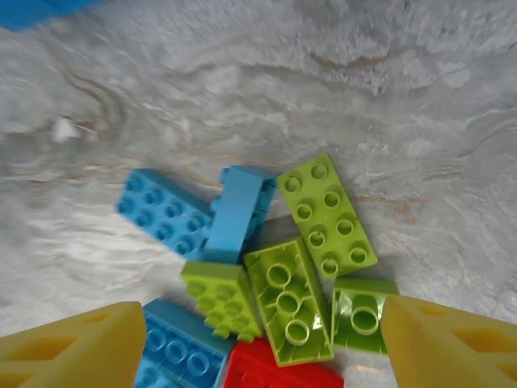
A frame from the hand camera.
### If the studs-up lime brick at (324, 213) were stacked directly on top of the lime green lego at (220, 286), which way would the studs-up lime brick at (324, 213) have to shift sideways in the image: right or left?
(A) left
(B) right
A

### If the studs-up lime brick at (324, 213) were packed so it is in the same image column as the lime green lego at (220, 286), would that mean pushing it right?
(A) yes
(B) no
B

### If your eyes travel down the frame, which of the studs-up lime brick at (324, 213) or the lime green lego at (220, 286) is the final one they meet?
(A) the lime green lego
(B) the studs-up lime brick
A

